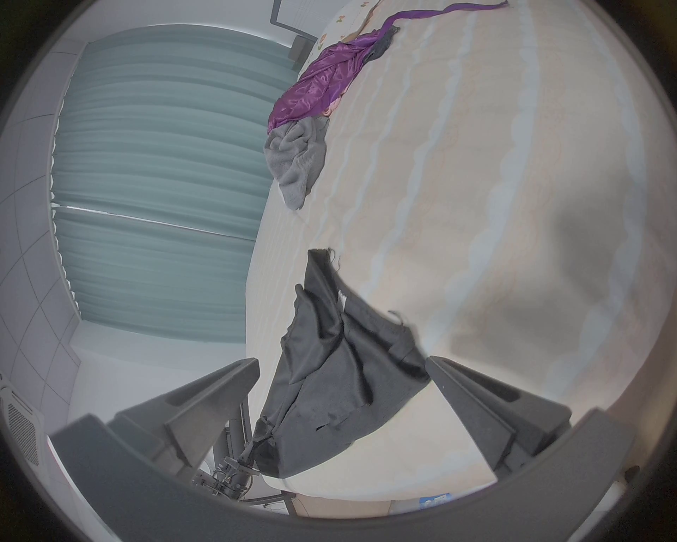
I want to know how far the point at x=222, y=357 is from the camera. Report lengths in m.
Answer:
About 2.091 m.
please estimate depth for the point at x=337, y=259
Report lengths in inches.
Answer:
About 9.1 in.
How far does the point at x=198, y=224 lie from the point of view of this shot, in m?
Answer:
About 1.365 m.
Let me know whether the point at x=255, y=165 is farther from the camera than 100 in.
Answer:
No.
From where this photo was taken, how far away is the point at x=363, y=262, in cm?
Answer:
About 18.8 cm.
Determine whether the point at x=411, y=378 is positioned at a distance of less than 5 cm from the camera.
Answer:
No.
